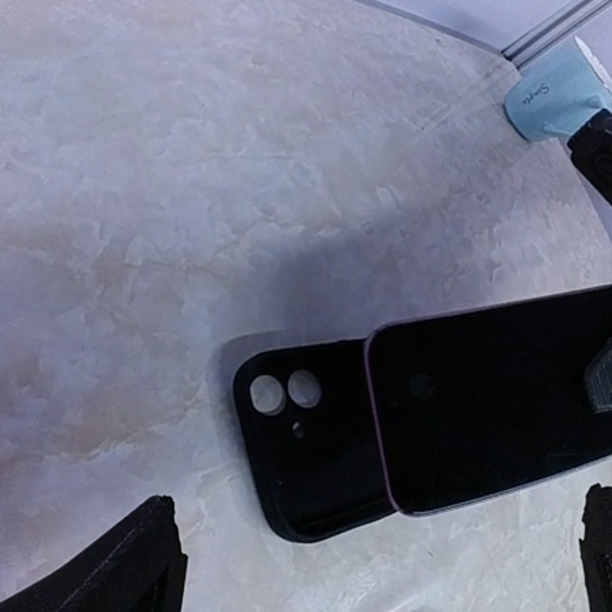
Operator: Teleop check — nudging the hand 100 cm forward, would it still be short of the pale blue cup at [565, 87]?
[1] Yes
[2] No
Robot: 2
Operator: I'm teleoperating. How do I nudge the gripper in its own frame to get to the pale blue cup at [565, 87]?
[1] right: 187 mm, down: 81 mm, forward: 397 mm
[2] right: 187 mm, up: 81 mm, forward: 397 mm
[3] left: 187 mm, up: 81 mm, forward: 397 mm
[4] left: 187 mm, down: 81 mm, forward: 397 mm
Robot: 2
